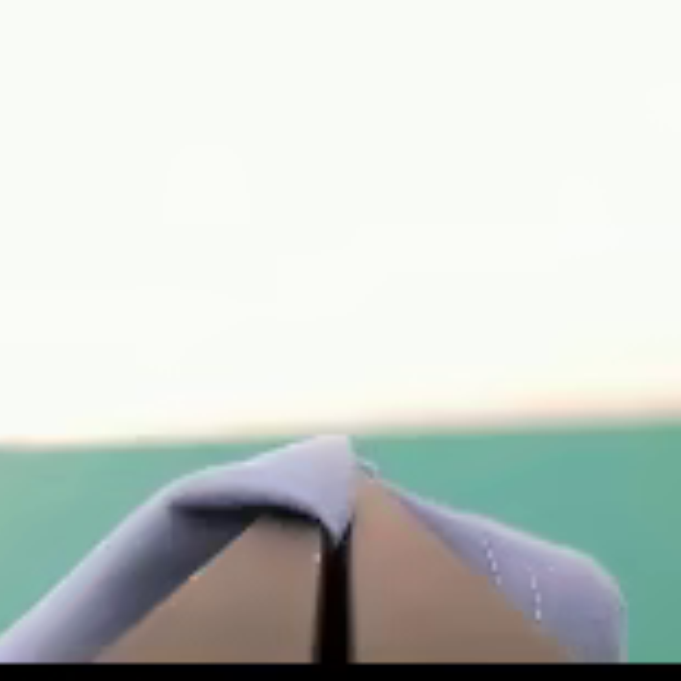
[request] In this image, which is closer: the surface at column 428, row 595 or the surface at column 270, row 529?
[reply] The surface at column 428, row 595
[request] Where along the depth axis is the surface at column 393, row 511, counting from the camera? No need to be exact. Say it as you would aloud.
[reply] One hundred forty-seven millimetres
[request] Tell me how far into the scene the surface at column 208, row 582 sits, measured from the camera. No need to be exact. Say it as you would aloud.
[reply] One hundred twenty-two millimetres
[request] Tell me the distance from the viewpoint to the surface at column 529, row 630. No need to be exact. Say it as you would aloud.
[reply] One hundred nine millimetres
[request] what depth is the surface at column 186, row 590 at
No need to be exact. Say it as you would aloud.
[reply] One hundred nineteen millimetres
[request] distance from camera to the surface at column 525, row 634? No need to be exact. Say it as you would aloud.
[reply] One hundred nine millimetres
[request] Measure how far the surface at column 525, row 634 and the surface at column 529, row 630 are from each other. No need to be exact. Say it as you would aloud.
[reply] One millimetre
